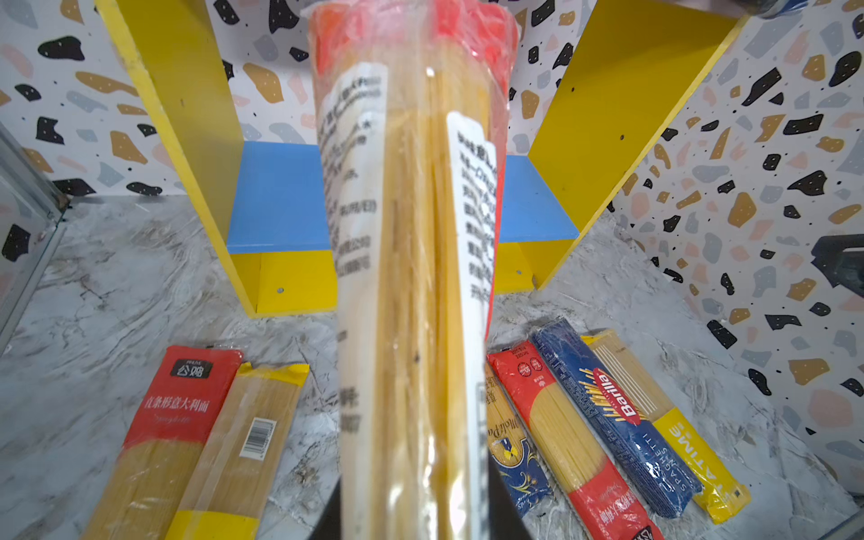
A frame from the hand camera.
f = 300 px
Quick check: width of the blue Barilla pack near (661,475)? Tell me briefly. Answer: I'd put it at 64 millimetres.
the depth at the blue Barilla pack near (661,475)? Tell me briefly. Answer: It's about 388 millimetres away.
